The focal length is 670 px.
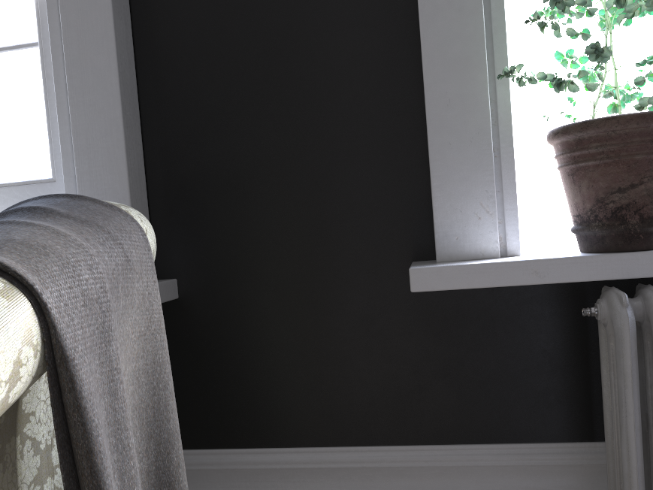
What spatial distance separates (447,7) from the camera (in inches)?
75.8

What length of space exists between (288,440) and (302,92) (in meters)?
1.13

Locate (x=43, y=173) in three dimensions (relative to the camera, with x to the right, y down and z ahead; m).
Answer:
(-0.97, -0.24, 2.25)

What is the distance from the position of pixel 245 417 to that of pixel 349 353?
0.42 meters

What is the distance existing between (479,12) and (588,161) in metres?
0.53

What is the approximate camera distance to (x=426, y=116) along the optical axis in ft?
6.37

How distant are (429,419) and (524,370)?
332mm

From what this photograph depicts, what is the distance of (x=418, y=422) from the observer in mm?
2109

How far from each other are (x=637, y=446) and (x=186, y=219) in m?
1.47

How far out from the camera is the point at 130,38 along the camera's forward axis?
7.19 ft

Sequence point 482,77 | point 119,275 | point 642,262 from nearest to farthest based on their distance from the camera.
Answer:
point 119,275 < point 642,262 < point 482,77

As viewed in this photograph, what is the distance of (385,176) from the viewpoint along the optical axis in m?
2.10

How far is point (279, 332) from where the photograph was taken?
7.12 feet

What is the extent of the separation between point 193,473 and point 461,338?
100 cm

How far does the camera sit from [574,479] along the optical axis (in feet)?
6.63

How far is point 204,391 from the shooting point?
87.3 inches

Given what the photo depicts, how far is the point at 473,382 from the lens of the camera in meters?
2.08

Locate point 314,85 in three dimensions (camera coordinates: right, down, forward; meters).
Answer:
(-0.04, -0.50, 2.13)

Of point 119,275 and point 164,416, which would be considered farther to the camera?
point 164,416

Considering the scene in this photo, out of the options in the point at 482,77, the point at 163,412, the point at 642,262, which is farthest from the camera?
the point at 482,77

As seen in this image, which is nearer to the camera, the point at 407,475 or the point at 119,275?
the point at 119,275

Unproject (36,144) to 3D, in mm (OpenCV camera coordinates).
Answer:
(-988, -342, 2251)

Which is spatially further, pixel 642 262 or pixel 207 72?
pixel 207 72
